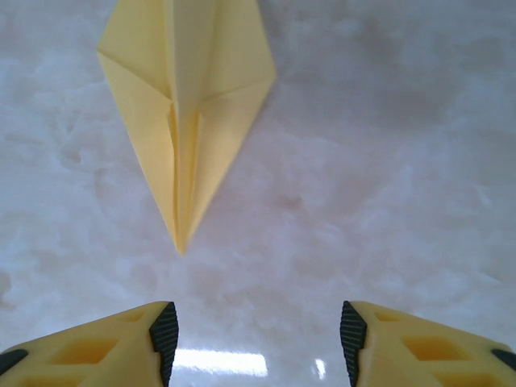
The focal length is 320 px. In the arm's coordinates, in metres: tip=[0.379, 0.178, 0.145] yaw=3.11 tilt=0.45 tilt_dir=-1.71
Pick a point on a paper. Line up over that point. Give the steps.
Paper: pixel (187, 64)
Going straight down, the gripper lands at: (249, 246)
Offset right in the picture ≈ -0.041 m
Offset up in the picture ≈ 0.126 m
Picture right, in the arm's axes = (cos(yaw), sin(yaw)) = (cos(3.11), sin(3.11)) = (-1.000, 0.032)
Picture up, in the arm's axes = (-sin(yaw), cos(yaw)) = (-0.032, -1.000)
Move = offset right × picture right + offset up × picture up = -0.041 × (-1.000, 0.032) + 0.126 × (-0.032, -1.000) = (0.037, -0.127) m
New position = tip + move = (0.379, 0.178) + (0.037, -0.127) = (0.416, 0.051) m
Distance to move = √(0.037² + (-0.127)²) = 0.132 m
Lined up before moving (within 0.02 m)? 0.132 ≥ 0.02, so no
